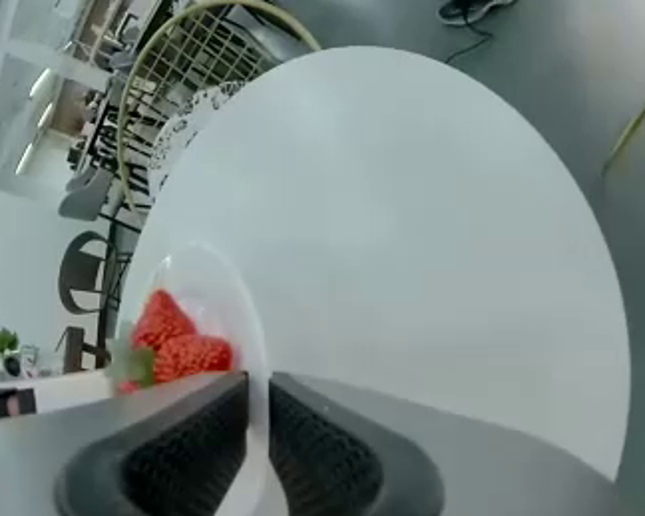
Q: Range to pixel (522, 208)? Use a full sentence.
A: The distance between the camera and pixel (522, 208) comes out to 0.10 meters.
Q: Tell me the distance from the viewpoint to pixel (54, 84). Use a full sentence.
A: Pixel (54, 84) sits 3.08 meters from the camera.
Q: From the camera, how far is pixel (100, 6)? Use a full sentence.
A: Measured from the camera, pixel (100, 6) is 2.66 meters away.
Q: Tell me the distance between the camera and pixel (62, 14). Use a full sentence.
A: The camera is separated from pixel (62, 14) by 2.23 meters.
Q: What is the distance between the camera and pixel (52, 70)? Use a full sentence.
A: The z-distance from the camera to pixel (52, 70) is 2.63 meters.
